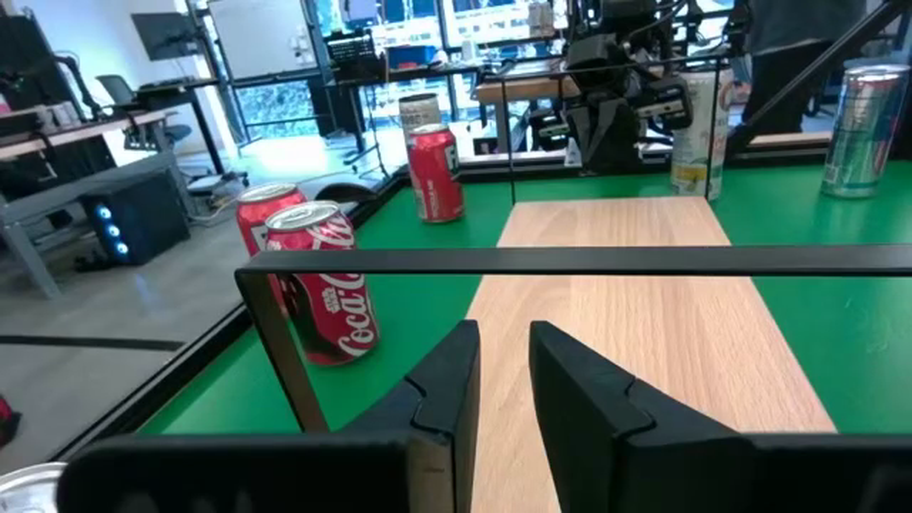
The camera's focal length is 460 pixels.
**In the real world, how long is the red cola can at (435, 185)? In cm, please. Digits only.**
12.5

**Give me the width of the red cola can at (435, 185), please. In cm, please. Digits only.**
5.9

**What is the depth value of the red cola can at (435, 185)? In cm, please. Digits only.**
60.0

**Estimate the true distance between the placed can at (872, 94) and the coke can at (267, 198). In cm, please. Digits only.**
62.7

